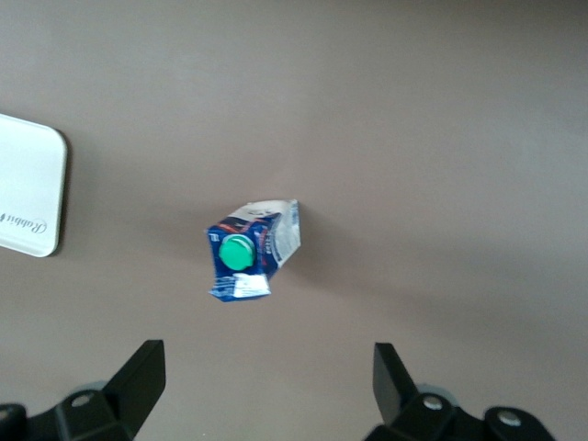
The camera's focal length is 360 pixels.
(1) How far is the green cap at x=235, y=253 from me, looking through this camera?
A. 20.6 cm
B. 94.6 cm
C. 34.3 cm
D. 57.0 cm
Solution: C
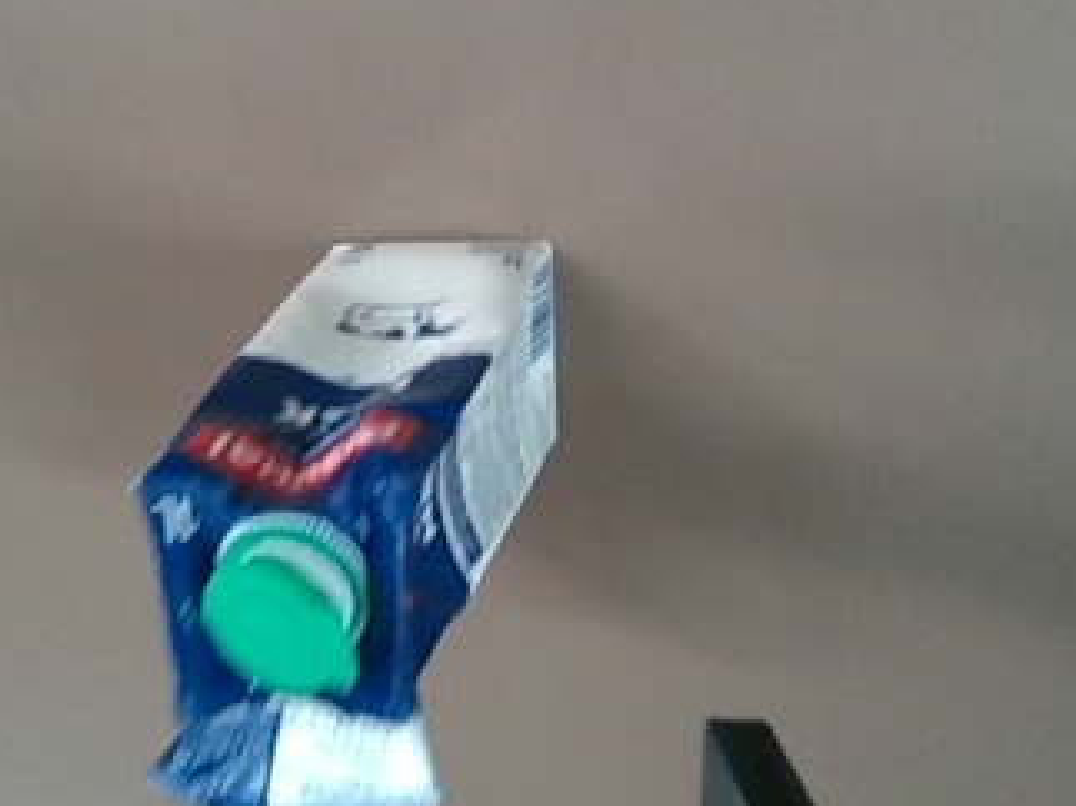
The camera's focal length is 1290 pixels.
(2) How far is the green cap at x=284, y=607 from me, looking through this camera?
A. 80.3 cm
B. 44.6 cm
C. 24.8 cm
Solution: C
